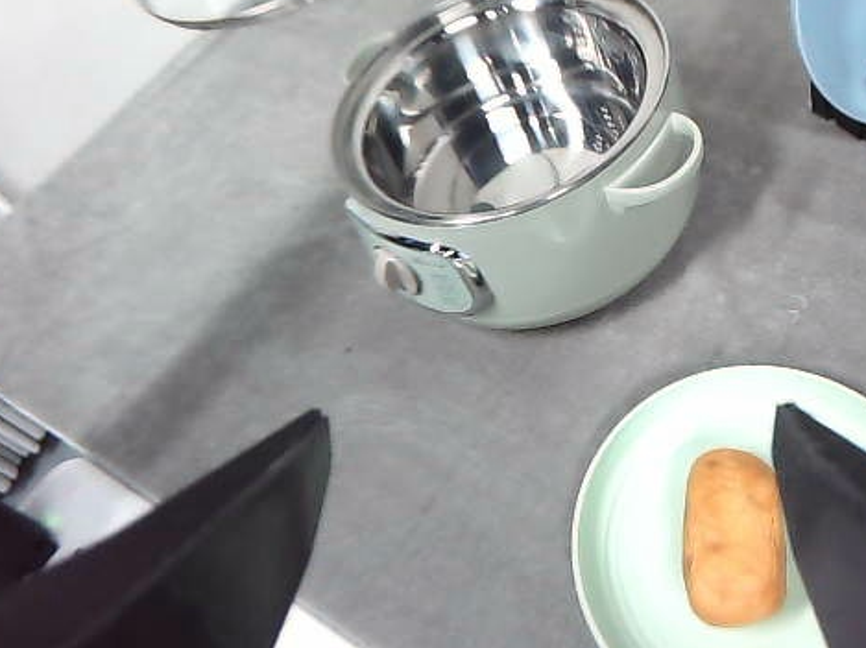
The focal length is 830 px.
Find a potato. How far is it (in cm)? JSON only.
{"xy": [733, 538], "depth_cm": 42.1}
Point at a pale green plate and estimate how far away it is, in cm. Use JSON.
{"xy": [637, 503], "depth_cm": 48.8}
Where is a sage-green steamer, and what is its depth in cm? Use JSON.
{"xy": [554, 239], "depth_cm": 50.3}
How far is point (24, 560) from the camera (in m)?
0.575
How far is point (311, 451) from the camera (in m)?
0.113
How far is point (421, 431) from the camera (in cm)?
56.9
